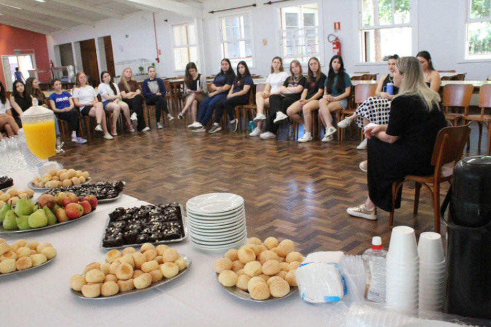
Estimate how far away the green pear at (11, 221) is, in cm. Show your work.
Edges: (10, 209), (10, 230)
Real size ≈ 7.6 cm
Size in the image = 230 − 209 = 21 px
Focal length ≈ 440 px
Depth = focal length × real size / size in the image = 440 × 7.6 / 21 = 159.2 cm
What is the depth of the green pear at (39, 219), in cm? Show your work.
Edges: (28, 219), (47, 219)
Real size ≈ 7.4 cm
Size in the image = 47 − 28 = 19 px
Depth = focal length × real size / size in the image = 440 × 7.4 / 19 = 171.4 cm
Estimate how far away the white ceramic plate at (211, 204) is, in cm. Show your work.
Edges: (186, 204), (243, 201)
Real size ≈ 20.4 cm
Size in the image = √((243 − 186)² + (204 − 201)²) = 57 px
Depth = focal length × real size / size in the image = 440 × 20.4 / 57 = 157.5 cm
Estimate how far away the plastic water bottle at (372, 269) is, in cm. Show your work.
Edges: (374, 236), (373, 301)
Real size ≈ 15.7 cm
Size in the image = √((374 − 373)² + (301 − 236)²) = 65 px
Depth = focal length × real size / size in the image = 440 × 15.7 / 65 = 106.3 cm
